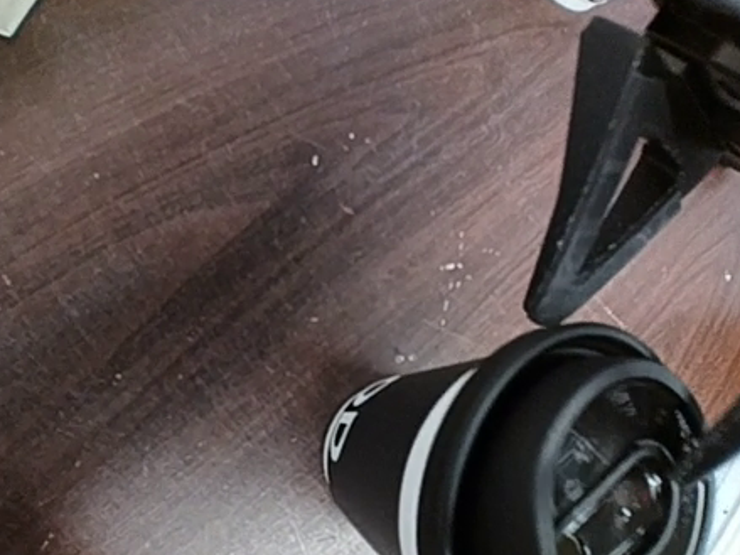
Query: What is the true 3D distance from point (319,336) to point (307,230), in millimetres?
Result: Best guess: 43 mm.
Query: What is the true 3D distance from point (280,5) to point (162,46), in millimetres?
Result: Best guess: 60 mm.
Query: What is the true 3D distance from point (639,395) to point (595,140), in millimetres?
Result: Best guess: 58 mm.
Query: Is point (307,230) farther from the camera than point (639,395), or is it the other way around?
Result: Point (307,230) is further.
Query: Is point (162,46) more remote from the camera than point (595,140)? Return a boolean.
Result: true
